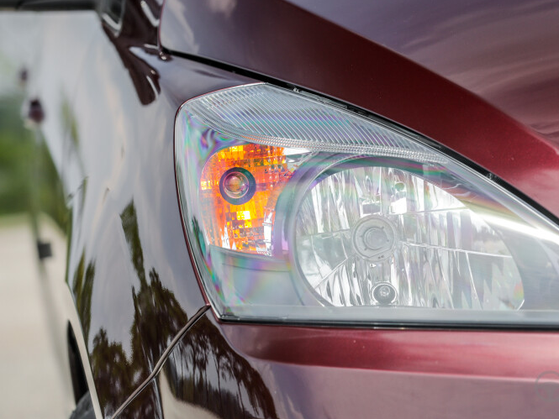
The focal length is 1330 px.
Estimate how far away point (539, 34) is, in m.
1.35
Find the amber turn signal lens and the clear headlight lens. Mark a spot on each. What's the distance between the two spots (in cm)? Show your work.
Amber turn signal lens: at (242, 196), depth ~ 128.1 cm
Clear headlight lens: at (371, 225), depth ~ 126.1 cm
Difference across the image ~ 12.7 cm
Depth difference = 128.1 - 126.1 = 2.0 cm
Total distance = sqrt(difference across the image**2 + depth difference**2) = sqrt(12.7**2 + 2.0**2) = 12.9 cm
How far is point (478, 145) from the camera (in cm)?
125.0
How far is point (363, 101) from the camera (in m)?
1.30
